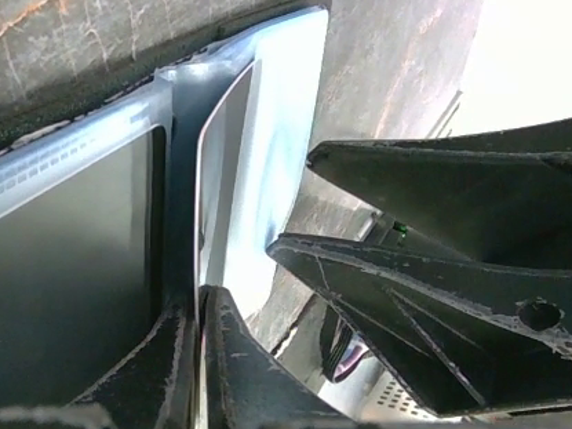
whats closer to the camera the spot at pixel (432, 117) or the spot at pixel (527, 232) -> spot at pixel (527, 232)
Calculate the distance from the spot at pixel (123, 196) to the spot at pixel (50, 271). Report lengths in centimetres. Round it. Number only. -> 2
The spot at pixel (277, 331) and the spot at pixel (46, 122): which one is nearer to the camera? -> spot at pixel (46, 122)
